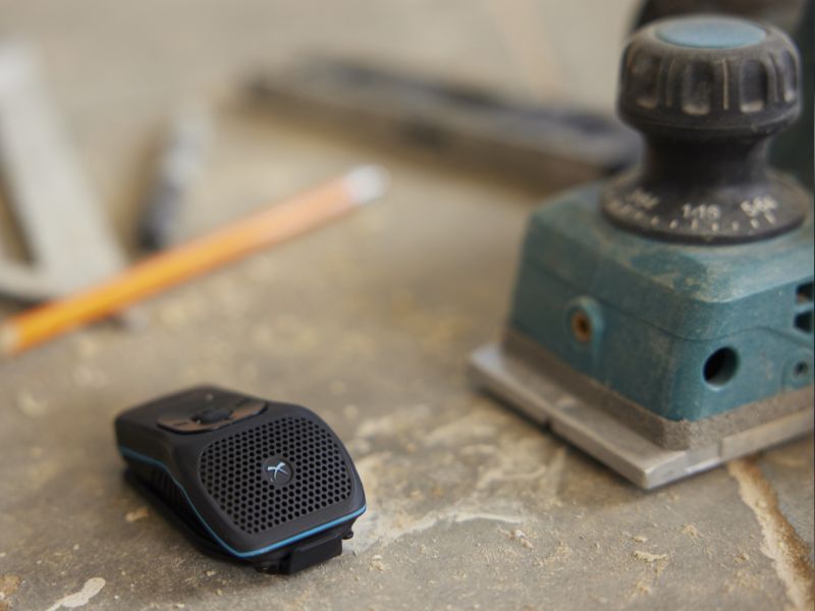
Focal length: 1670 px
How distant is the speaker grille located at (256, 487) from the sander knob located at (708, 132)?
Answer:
~6.2 inches
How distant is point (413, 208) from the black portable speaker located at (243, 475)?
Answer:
~9.5 inches
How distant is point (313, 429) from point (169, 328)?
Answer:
~5.3 inches
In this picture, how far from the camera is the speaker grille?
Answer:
~16.9 inches
